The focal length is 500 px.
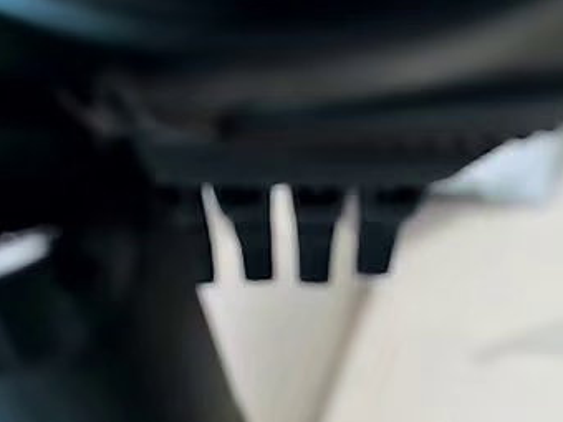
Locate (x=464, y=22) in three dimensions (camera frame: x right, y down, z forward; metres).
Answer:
(0.017, -0.017, 0.048)

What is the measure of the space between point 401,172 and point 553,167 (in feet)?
1.075

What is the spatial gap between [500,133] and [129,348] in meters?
0.055

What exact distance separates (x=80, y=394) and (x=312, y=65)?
48 millimetres

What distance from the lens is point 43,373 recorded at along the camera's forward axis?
0.060 m

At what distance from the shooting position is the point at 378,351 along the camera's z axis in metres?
0.421

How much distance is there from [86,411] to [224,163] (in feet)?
0.121

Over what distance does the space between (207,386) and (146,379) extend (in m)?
0.013

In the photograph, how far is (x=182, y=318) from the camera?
0.241ft

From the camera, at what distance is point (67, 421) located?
62 mm

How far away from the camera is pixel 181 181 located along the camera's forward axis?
72mm

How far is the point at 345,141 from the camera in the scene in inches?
2.49

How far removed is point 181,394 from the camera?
0.072 m

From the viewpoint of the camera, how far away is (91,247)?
63mm

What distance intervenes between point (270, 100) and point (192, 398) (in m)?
0.046

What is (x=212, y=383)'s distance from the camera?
0.259 feet

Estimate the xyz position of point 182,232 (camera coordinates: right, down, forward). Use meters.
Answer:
(-0.016, 0.004, 0.081)

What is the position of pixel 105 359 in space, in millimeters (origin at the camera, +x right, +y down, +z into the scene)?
(-23, 19, 63)
